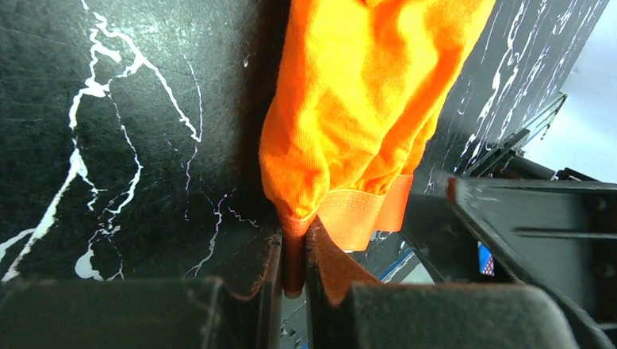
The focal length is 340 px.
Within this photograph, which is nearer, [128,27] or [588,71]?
[128,27]

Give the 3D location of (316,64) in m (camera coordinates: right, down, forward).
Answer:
(0.002, -0.031, 0.098)

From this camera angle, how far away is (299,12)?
0.306 ft

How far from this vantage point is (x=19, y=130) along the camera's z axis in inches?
2.68

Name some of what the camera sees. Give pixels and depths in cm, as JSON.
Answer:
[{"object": "cloth", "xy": [358, 101], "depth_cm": 11.3}]

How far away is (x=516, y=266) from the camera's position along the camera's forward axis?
0.15 m

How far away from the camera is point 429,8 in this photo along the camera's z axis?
110 mm

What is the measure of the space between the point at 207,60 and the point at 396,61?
0.06m

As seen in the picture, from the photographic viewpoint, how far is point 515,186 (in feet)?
0.53

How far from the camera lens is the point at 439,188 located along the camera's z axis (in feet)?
1.06

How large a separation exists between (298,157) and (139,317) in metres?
0.08

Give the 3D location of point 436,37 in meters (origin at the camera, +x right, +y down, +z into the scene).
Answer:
(0.043, -0.046, 0.116)

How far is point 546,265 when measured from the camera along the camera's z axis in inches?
6.18

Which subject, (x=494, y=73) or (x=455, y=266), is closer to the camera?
(x=455, y=266)

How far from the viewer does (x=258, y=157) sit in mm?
125

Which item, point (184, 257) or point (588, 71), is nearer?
point (184, 257)

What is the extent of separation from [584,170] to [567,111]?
0.384ft

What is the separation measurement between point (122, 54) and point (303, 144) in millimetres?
54
